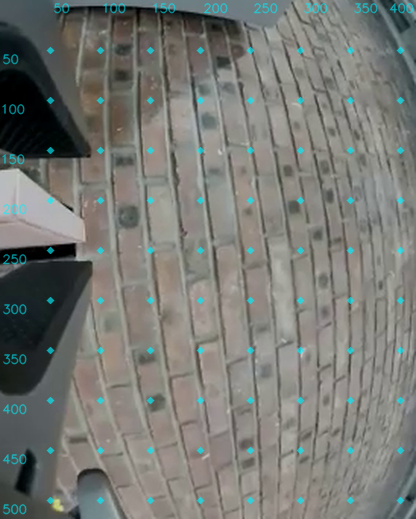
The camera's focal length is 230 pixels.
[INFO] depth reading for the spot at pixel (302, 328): 51.7 centimeters.
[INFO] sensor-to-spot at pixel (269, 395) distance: 50.9 centimeters.
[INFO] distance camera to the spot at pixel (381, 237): 59.4 centimeters.
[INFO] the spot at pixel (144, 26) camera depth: 33.5 centimeters.
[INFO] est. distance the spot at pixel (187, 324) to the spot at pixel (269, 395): 27.4 centimeters.
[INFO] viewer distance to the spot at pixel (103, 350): 39.1 centimeters.
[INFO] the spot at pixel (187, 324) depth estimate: 43.3 centimeters.
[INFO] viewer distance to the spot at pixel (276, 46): 44.1 centimeters.
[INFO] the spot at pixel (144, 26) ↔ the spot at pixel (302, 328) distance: 78.5 centimeters.
